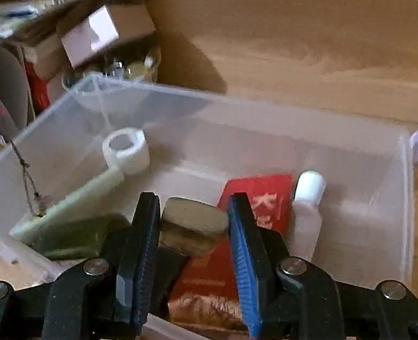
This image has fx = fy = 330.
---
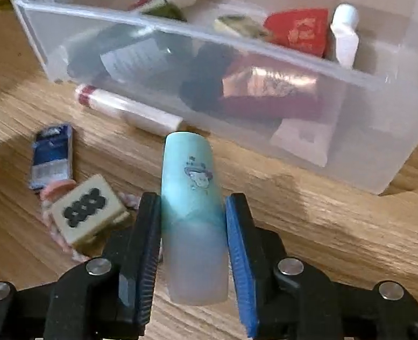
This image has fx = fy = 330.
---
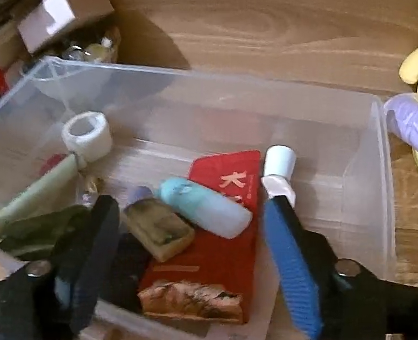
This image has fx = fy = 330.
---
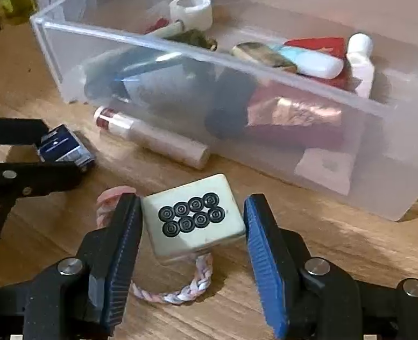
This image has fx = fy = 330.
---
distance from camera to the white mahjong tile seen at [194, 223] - 0.12 m
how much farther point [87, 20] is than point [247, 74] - 0.08 m
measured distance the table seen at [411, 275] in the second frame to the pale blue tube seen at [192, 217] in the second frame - 0.12 m
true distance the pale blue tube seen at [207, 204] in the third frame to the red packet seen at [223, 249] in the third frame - 0.03 m
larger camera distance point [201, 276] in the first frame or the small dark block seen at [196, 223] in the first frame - point [201, 276] in the first frame
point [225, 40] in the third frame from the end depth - 0.13 m
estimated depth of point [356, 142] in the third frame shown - 0.21 m
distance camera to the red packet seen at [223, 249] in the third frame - 0.18 m
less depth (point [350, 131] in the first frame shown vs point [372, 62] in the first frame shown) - point [350, 131] in the first frame shown
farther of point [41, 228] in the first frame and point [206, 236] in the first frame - point [41, 228] in the first frame
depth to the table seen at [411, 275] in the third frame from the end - 0.14 m
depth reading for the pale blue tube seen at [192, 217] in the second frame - 0.11 m
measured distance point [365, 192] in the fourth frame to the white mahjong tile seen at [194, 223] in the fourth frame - 0.10 m
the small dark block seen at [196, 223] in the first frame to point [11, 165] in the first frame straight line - 0.17 m
